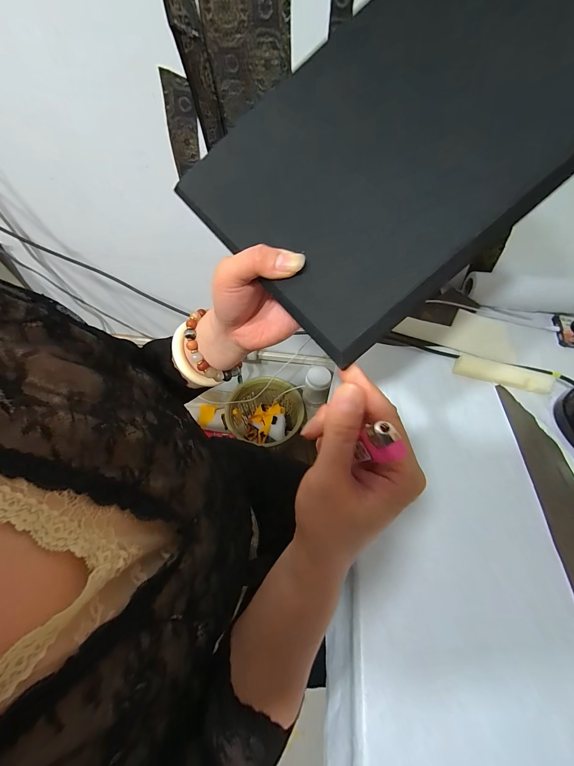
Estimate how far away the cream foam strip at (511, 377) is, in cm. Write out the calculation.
Endpoints: (454, 363), (553, 386)
Real size: about 17.2 cm
Size in the image = sqrt((553 - 454)^2 + (386 - 363)^2) = 102 px
Focal length: about 290 px
Depth = focal length * real size / size in the image = 290 * 17.2 / 102 = 48.9 cm
